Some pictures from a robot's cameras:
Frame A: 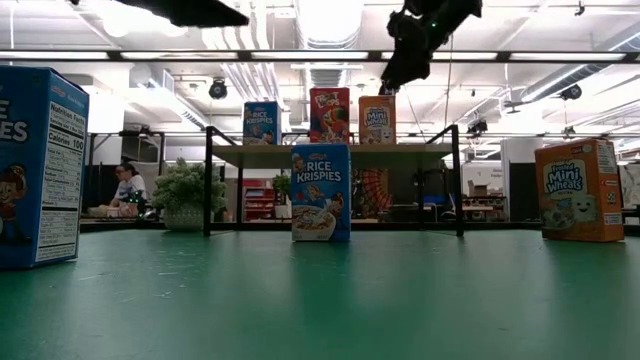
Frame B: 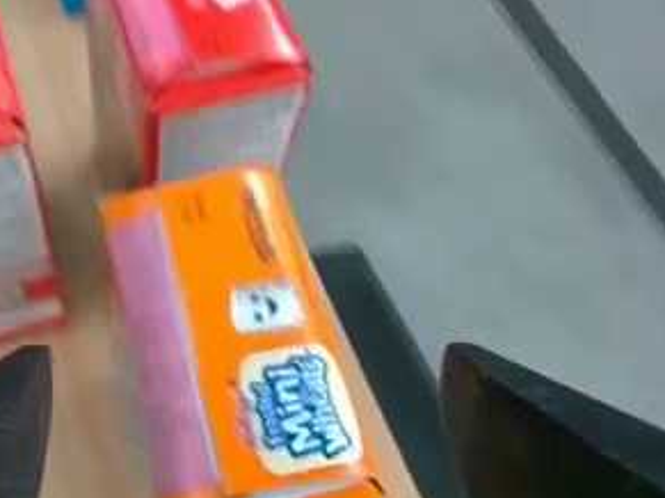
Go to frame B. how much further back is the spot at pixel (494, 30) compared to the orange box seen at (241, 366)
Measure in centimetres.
166.3 centimetres
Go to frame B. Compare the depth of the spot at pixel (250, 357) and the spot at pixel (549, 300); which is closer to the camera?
the spot at pixel (250, 357)
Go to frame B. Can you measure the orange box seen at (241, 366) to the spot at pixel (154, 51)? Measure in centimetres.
8.2 centimetres
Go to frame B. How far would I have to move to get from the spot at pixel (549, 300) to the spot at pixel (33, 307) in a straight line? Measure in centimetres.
134.7 centimetres
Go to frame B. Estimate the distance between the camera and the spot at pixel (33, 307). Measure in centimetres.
22.8 centimetres
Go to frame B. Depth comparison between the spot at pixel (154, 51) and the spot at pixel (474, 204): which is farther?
the spot at pixel (474, 204)
